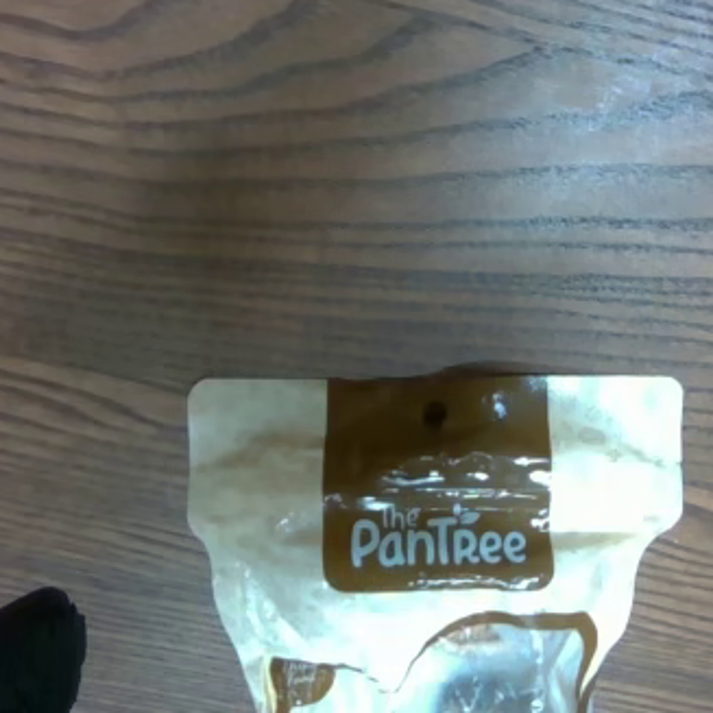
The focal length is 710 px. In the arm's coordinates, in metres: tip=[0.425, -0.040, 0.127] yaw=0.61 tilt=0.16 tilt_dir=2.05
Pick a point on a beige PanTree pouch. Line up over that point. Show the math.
Beige PanTree pouch: pixel (430, 511)
Spot straight below the gripper: (433, 363)
Gap right in the picture ≈ -0.001 m
Gap up in the picture ≈ -0.040 m
Picture right, in the arm's axes = (cos(yaw), sin(yaw)) = (cos(0.61), sin(0.61)) = (0.820, 0.573)
Picture up, in the arm's axes = (-sin(yaw), cos(yaw)) = (-0.573, 0.820)
Move = gap right × picture right + gap up × picture up = -0.001 × (0.820, 0.573) + (-0.040) × (-0.573, 0.820) = (0.022, -0.033) m
Target = tip + move = (0.425, -0.040) + (0.022, -0.033) = (0.447, -0.073) m
Length of the move = √(0.022² + (-0.033)²) = 0.040 m
Already lined up (within 0.02 m)? 0.040 ≥ 0.02, so no
